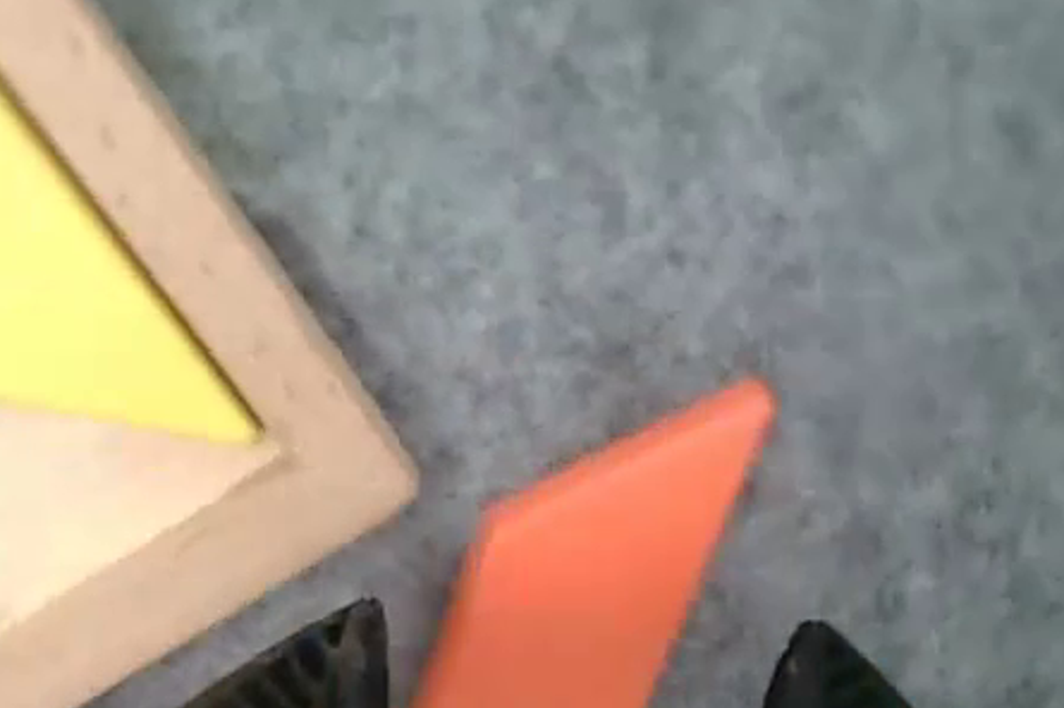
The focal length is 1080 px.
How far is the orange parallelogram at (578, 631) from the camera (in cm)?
13.1
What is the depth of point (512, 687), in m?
0.127
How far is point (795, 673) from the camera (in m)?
0.112
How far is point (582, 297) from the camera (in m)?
0.122
